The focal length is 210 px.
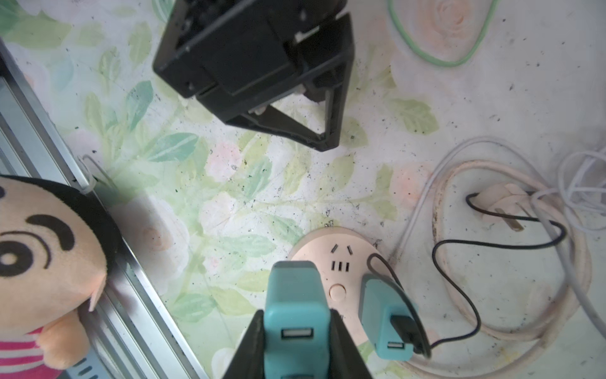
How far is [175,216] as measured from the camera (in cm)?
21.5

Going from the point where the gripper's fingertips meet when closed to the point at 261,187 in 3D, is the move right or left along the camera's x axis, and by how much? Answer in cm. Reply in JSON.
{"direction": "left", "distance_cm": 3.5}

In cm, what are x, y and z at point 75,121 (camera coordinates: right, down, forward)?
(-21.9, -7.3, 20.9)

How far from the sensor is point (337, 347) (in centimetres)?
6.9

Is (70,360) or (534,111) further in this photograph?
(534,111)

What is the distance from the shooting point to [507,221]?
188 millimetres

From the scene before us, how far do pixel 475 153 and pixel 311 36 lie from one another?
212 mm

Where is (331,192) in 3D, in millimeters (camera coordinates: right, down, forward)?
(34, -7, 212)

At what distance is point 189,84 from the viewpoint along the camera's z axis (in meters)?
0.08

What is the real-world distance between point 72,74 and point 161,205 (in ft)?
0.48

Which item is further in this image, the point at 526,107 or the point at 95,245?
the point at 526,107

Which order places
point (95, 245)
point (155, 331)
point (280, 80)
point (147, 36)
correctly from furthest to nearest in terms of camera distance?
point (155, 331) > point (147, 36) > point (95, 245) > point (280, 80)

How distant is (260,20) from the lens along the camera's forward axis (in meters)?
0.06

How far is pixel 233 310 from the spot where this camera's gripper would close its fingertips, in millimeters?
154

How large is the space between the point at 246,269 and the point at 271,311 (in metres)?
0.15

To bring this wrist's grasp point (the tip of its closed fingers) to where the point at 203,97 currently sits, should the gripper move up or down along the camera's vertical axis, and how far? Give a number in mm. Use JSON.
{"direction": "up", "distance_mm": 91}

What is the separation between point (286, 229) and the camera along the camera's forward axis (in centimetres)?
21.5

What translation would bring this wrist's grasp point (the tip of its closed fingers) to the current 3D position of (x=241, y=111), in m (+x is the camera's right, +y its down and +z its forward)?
(-0.024, -0.088, 0.000)

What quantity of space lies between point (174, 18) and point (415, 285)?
10.32 inches

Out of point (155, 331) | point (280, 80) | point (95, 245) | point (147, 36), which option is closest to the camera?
point (280, 80)

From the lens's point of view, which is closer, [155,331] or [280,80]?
[280,80]

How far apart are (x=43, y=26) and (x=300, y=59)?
0.956ft

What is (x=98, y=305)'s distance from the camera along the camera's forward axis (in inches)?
8.80

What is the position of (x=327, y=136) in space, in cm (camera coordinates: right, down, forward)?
(1.9, -3.8, 13.5)

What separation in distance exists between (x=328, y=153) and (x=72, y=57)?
262 mm

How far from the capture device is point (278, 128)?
0.391ft

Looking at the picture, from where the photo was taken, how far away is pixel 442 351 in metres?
0.22
